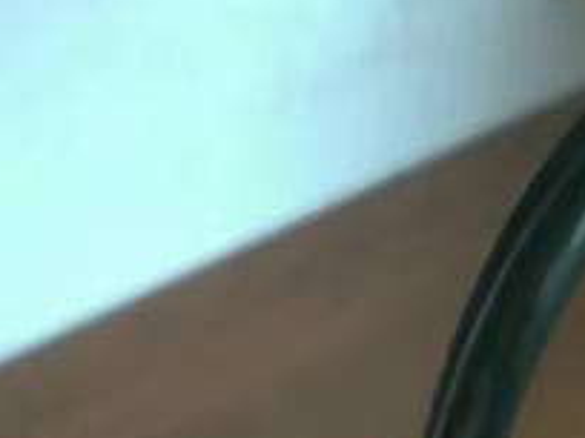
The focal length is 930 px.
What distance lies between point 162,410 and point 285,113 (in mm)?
262

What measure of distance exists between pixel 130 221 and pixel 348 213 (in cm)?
20.3

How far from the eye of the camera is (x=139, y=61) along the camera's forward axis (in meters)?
0.699

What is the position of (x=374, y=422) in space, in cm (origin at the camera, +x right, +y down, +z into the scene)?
(6.0, 14.2, 66.1)

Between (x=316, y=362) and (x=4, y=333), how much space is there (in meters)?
0.234

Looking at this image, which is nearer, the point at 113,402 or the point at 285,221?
the point at 113,402

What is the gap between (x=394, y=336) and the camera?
727 millimetres

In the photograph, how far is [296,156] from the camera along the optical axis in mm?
825

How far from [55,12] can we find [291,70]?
7.93 inches

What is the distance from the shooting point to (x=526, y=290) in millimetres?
76

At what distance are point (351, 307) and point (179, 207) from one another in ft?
0.530

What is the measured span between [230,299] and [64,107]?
20.5 cm

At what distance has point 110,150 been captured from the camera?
2.368 ft

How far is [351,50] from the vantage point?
0.802 meters

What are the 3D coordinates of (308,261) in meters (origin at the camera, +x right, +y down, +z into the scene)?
(0.017, 0.036, 0.810)

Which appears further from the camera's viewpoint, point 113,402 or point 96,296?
point 96,296

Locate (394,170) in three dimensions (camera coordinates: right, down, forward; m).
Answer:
(0.101, -0.048, 0.901)

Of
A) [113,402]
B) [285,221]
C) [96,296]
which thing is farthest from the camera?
[285,221]

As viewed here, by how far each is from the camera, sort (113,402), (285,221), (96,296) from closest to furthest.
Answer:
1. (113,402)
2. (96,296)
3. (285,221)

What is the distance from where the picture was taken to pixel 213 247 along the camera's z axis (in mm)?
822

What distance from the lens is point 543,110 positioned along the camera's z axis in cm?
98.1

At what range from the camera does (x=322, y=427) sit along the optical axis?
662mm
